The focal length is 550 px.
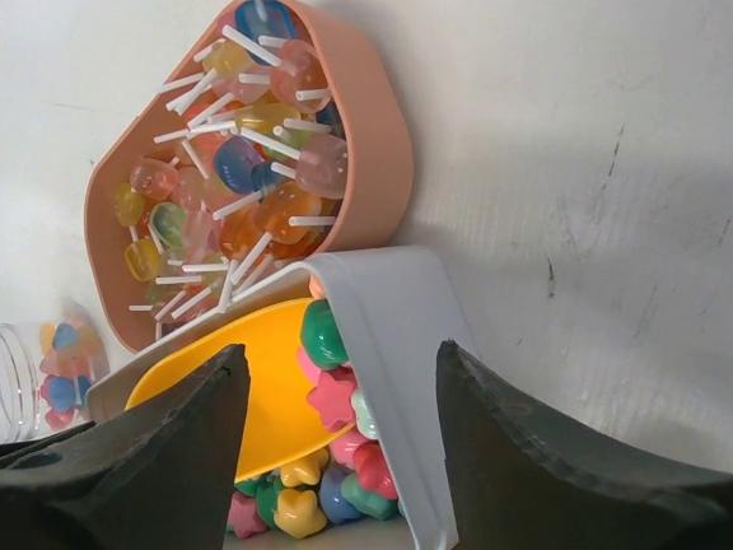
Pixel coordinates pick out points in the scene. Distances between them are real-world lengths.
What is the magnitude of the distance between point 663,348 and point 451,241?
0.077m

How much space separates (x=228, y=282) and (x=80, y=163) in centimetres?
26.0

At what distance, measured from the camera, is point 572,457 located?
0.074 m

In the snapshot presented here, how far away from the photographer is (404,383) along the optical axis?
15.4cm

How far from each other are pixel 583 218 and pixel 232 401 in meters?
0.119

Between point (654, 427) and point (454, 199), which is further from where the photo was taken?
point (454, 199)

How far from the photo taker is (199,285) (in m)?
0.264

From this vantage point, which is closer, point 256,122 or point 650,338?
point 650,338

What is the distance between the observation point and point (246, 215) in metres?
0.191

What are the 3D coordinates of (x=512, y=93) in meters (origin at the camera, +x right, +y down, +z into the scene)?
(0.048, -0.060, 0.184)

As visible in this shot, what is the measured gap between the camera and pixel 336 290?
148 mm

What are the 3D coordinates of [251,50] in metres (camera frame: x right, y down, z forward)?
(-0.037, -0.072, 0.175)

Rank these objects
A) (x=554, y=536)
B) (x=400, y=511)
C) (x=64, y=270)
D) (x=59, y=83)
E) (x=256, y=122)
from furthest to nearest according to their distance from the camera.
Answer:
(x=64, y=270) → (x=59, y=83) → (x=400, y=511) → (x=256, y=122) → (x=554, y=536)

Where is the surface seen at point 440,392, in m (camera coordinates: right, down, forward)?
(0.019, 0.030, 0.142)

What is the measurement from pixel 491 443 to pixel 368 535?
137 millimetres

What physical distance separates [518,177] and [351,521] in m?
0.154

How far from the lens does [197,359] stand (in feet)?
0.713

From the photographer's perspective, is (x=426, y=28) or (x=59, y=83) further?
(x=59, y=83)

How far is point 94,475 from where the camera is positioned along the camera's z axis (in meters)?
0.063

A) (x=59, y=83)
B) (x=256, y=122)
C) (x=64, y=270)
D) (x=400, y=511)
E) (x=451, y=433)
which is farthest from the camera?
(x=64, y=270)

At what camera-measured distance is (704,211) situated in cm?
15.3

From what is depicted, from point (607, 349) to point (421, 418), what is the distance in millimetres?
64

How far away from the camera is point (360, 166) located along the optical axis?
0.571ft
